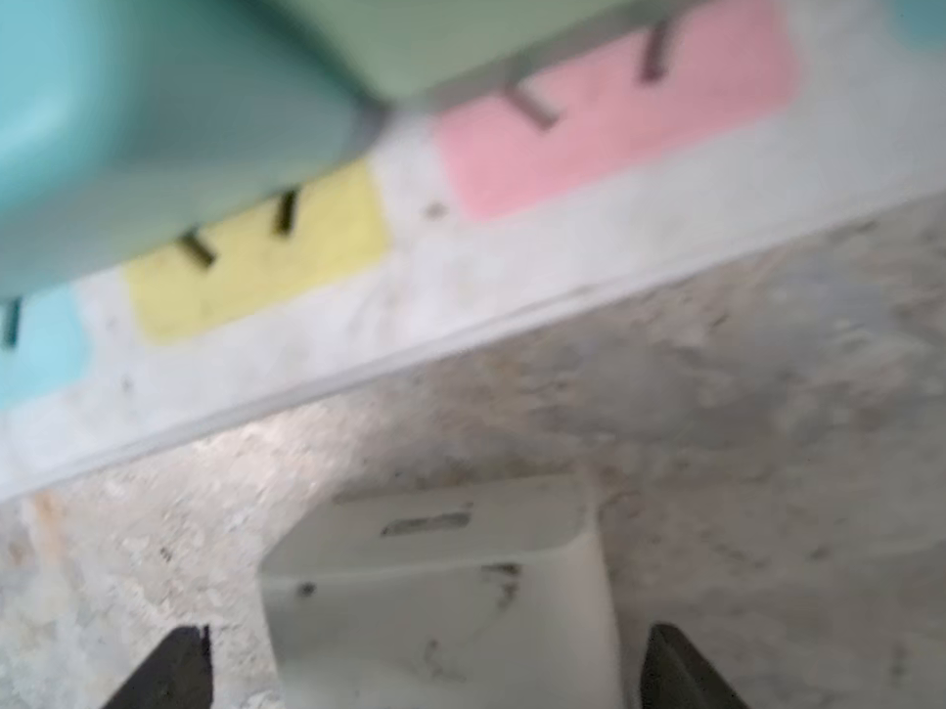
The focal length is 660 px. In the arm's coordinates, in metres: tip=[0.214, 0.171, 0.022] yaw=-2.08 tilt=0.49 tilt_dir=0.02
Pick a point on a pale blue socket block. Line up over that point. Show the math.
Pale blue socket block: at (22, 373)
Going straight down, the gripper lands at: (417, 656)
Gap right in the picture ≈ -0.047 m
Gap up in the picture ≈ 0.039 m
Picture right, in the arm's axes = (cos(yaw), sin(yaw)) = (cos(-2.08), sin(-2.08)) = (-0.487, -0.873)
Picture up, in the arm's axes = (-sin(yaw), cos(yaw)) = (0.873, -0.487)
Move = gap right * picture right + gap up * picture up = -0.047 * (-0.487, -0.873) + 0.039 * (0.873, -0.487) = (0.057, 0.022) m
Goal = tip + move = (0.214, 0.171) + (0.057, 0.022) = (0.271, 0.193) m
Length of the move = sqrt(0.057^2 + 0.022^2) = 0.061 m
Lined up already (within 0.02 m)? 0.061 >= 0.02, so no
